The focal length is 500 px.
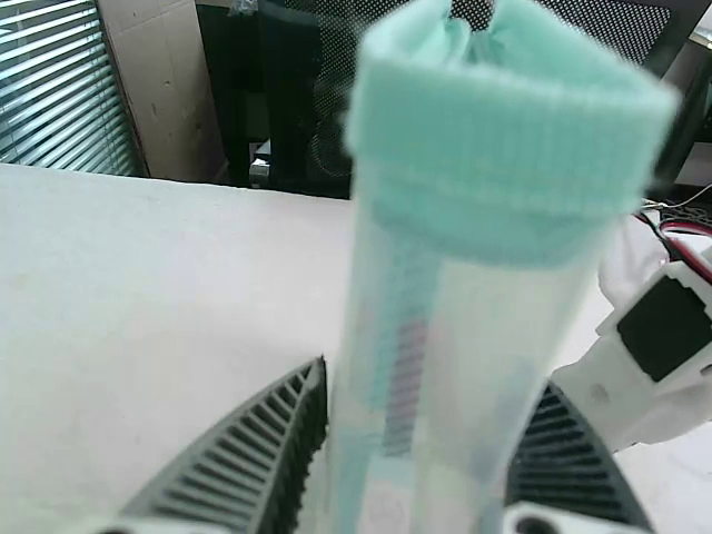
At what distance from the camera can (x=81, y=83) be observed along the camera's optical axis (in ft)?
2.794

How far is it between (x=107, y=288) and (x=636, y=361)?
311 millimetres

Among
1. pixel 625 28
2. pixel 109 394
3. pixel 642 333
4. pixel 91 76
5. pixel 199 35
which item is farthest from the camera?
pixel 199 35

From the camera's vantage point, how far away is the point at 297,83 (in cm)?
59.5

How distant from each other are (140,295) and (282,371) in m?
0.116

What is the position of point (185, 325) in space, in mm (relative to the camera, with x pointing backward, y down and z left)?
(-317, 37, 108)

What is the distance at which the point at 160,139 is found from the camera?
1.048m

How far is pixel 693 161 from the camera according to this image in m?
1.861

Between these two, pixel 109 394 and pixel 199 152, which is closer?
pixel 109 394

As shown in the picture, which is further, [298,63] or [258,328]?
[298,63]

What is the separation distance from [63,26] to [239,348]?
758 millimetres

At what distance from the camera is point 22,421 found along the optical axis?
252 mm

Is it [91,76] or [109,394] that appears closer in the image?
[109,394]

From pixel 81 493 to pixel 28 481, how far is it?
0.026 metres

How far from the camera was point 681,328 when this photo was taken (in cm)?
17.3

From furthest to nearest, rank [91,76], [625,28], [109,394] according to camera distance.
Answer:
[91,76] > [625,28] > [109,394]

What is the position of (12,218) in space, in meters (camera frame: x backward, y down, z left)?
(-0.390, -0.037, 0.267)

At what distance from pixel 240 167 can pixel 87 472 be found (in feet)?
4.377

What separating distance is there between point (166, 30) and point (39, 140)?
426 mm

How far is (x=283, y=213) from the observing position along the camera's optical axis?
1.434 feet

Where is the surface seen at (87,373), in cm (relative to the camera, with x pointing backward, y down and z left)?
(-28.0, 5.9, 15.0)

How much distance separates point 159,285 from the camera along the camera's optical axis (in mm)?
346

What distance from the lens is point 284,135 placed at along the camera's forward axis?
0.656m
